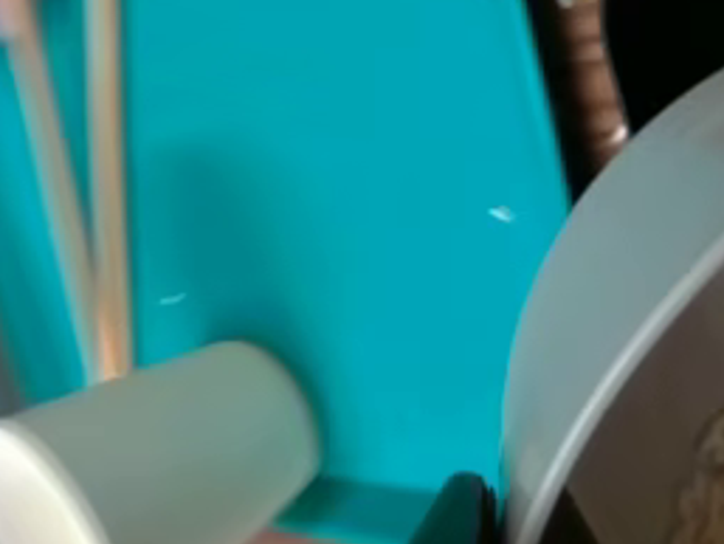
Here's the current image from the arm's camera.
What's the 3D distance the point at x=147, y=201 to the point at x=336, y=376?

97 mm

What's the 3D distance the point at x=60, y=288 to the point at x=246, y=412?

142 mm

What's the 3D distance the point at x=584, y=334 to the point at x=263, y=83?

198 mm

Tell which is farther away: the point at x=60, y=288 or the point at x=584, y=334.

the point at x=60, y=288

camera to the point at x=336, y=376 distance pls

298 mm

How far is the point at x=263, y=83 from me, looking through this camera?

272 mm

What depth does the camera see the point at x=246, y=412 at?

298 mm

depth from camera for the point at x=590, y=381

79 mm

